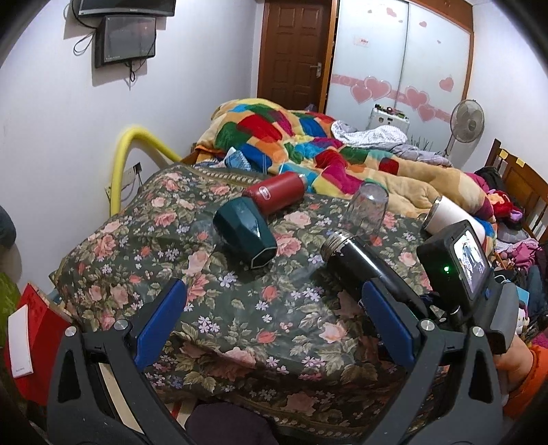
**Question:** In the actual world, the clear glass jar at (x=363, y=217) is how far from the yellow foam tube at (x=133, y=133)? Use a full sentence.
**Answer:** Going straight from the clear glass jar at (x=363, y=217) to the yellow foam tube at (x=133, y=133) covers 126.7 cm.

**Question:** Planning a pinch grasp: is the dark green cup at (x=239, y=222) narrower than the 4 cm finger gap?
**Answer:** nope

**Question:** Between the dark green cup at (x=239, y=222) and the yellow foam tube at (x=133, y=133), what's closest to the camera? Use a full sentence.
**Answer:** Of the dark green cup at (x=239, y=222) and the yellow foam tube at (x=133, y=133), the lower depth value goes to the dark green cup.

